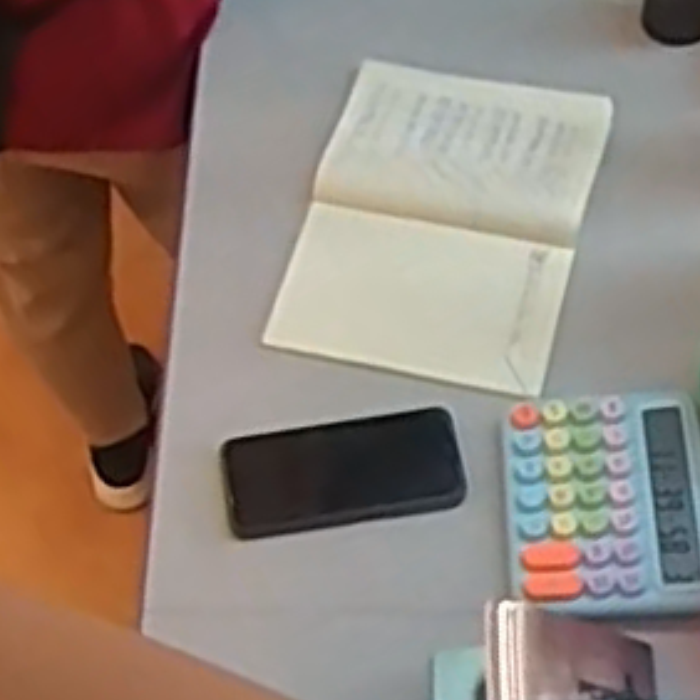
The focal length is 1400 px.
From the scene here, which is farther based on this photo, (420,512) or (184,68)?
(184,68)

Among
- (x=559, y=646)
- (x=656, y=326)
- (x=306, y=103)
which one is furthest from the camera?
(x=306, y=103)

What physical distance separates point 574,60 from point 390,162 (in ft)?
0.598

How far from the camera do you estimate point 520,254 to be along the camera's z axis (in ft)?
3.506

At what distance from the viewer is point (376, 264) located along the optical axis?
1.069 metres

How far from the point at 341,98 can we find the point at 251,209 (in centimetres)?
12.4

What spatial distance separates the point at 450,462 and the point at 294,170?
28.5 cm

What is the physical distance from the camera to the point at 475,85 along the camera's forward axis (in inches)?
45.58

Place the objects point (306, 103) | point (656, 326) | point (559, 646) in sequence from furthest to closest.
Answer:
point (306, 103), point (656, 326), point (559, 646)

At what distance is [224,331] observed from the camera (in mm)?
1044

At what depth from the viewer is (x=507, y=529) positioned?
3.043ft

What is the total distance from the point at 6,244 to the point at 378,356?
2.079ft

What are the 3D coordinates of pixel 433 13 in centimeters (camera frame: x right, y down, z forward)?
(6.9, -27.8, 119.8)

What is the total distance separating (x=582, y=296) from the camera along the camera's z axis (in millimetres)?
1054

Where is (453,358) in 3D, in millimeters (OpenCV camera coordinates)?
(74, 7, 1015)

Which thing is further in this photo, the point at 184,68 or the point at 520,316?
the point at 184,68

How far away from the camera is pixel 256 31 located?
3.860 ft

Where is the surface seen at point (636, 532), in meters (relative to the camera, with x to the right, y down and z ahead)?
(0.188, 0.119, 0.913)

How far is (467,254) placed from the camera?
3.513 ft

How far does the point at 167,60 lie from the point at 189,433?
1.200 feet

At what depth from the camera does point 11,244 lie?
1509 millimetres

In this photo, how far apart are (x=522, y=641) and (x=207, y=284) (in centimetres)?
38.3

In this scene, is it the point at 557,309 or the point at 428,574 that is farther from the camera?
the point at 557,309
